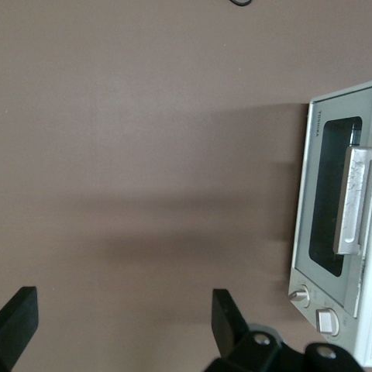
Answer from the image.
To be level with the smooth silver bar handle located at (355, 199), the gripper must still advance 21.2 cm.
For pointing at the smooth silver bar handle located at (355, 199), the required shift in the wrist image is up.
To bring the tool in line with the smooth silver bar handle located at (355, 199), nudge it right.
